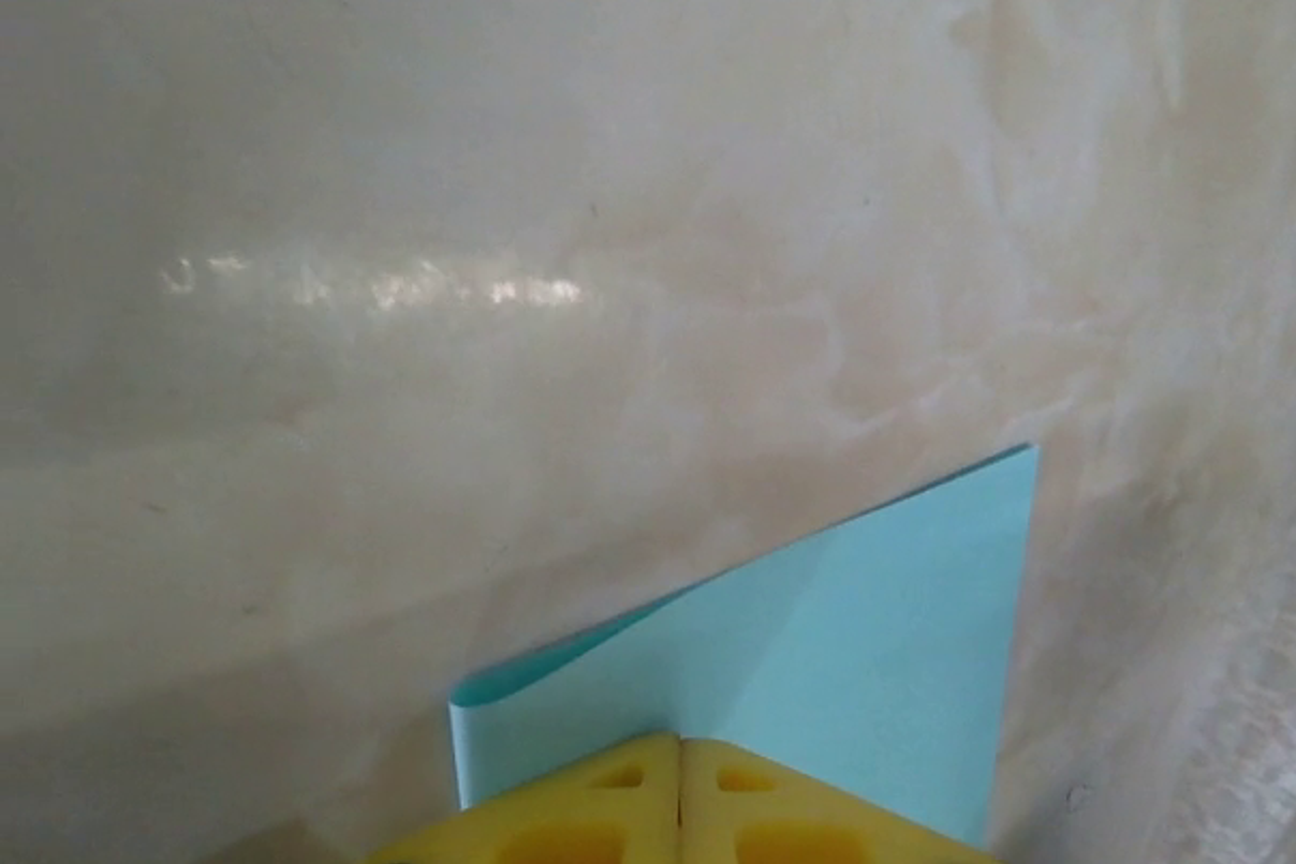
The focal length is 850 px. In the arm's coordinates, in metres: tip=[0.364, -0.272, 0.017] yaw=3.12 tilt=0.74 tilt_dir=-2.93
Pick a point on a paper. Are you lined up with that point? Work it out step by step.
Paper: at (846, 657)
Where the gripper would land if it went straight down: (669, 772)
Offset right in the picture ≈ 0.029 m
Offset up in the picture ≈ 0.005 m
Picture right, in the arm's axes = (cos(yaw), sin(yaw)) = (cos(3.12), sin(3.12)) = (-1.000, 0.022)
Picture up, in the arm's axes = (-sin(yaw), cos(yaw)) = (-0.022, -1.000)
Move = offset right * picture right + offset up * picture up = 0.029 * (-1.000, 0.022) + 0.005 * (-0.022, -1.000) = (-0.029, -0.004) m
Target = tip + move = (0.364, -0.272) + (-0.029, -0.004) = (0.335, -0.276) m
Distance to move = sqrt((-0.029)^2 + (-0.004)^2) = 0.029 m
Lined up (within 0.02 m)? 0.029 >= 0.02, so no
